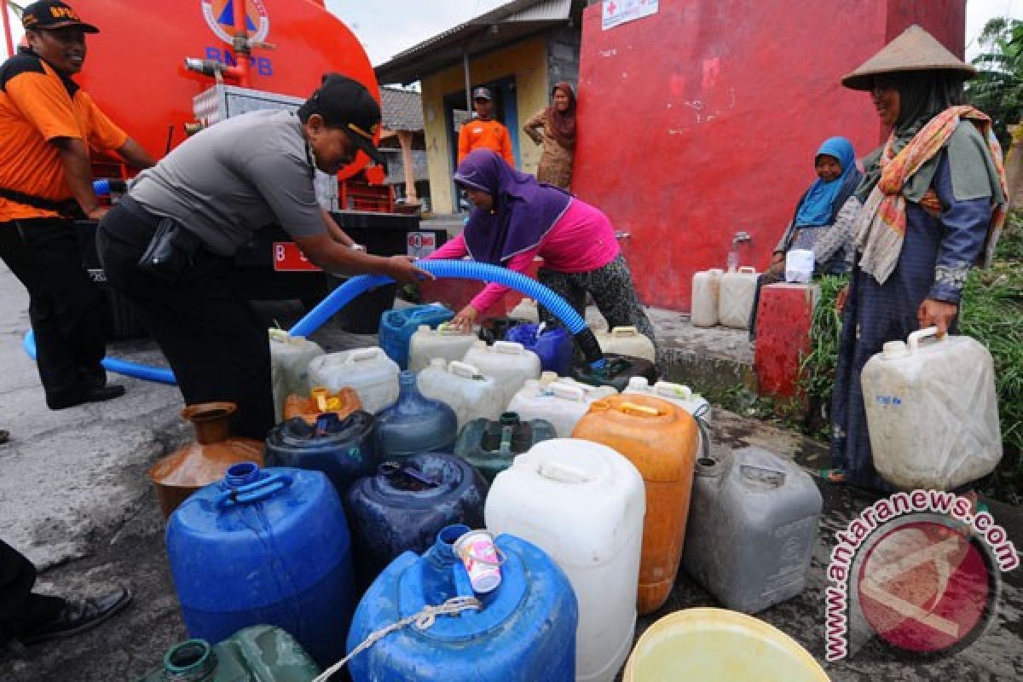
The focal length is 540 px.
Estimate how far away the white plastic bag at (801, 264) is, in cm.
362.5
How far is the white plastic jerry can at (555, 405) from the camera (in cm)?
209.8
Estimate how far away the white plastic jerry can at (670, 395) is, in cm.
208.8
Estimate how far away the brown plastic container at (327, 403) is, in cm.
214.3
